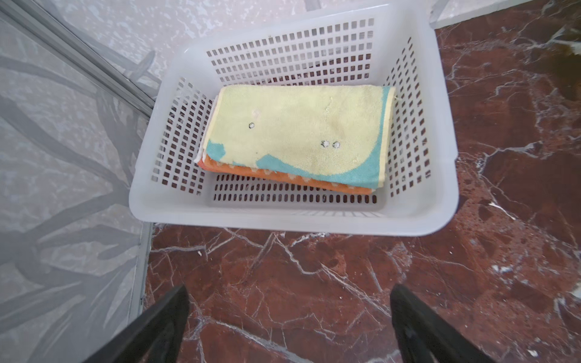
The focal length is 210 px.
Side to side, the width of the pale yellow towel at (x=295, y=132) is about 13.2 centimeters.
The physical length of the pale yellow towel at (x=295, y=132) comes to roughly 25.1 centimeters.
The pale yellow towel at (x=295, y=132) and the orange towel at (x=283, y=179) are 6.6 centimeters apart.
